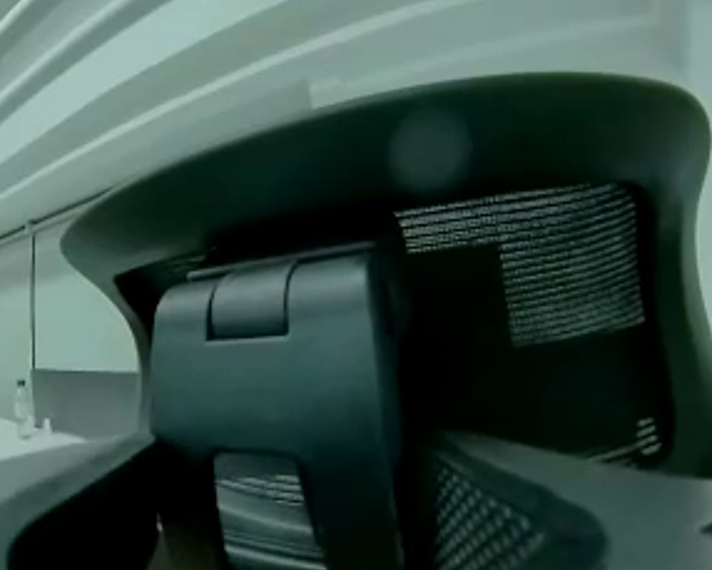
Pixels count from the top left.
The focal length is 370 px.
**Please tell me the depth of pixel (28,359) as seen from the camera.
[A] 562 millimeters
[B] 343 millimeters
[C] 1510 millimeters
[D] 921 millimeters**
[C]

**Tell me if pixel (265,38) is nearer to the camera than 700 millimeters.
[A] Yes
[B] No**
[B]

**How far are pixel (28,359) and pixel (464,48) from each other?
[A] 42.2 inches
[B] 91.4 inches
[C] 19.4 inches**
[B]

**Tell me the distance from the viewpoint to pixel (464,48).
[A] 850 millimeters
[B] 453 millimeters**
[A]

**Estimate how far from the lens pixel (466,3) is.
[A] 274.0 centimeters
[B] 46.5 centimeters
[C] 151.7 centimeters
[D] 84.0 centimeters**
[D]

